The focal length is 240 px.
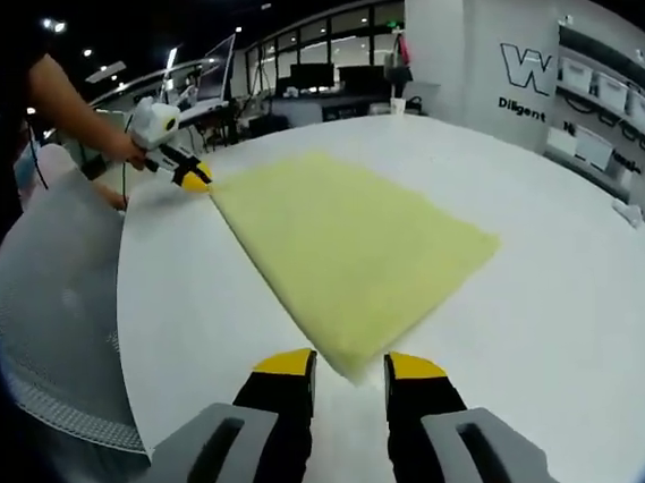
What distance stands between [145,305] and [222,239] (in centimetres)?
11.9

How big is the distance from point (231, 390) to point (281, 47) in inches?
248.65

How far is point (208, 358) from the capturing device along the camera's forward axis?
14.8 cm

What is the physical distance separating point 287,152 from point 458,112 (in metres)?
2.260

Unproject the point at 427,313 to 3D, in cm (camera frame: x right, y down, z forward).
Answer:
(8.1, 5.7, 16.8)

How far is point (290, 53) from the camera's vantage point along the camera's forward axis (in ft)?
13.716

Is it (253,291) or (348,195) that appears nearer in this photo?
(253,291)

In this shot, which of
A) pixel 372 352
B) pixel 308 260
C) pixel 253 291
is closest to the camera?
pixel 372 352

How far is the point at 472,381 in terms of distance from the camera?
0.118m

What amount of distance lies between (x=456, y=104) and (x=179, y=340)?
2.654 meters

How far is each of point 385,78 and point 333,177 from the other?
8.276ft

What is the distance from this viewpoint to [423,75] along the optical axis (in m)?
1.916

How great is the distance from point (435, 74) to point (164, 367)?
9.086 ft

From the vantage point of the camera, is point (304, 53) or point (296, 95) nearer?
point (296, 95)

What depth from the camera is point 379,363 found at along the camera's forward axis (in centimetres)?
14.1

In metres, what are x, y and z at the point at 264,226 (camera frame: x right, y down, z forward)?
(-0.068, -0.018, 0.277)

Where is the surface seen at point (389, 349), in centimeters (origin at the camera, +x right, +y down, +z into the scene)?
(4.5, 7.5, 14.9)

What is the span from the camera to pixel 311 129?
70.1 centimetres

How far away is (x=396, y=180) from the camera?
1.178 feet

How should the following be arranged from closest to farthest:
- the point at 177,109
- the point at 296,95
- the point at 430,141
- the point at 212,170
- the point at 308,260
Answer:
the point at 308,260
the point at 177,109
the point at 212,170
the point at 430,141
the point at 296,95

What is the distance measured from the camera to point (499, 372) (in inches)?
4.58

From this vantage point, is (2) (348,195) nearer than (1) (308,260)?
No

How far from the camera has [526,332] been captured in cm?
13.4
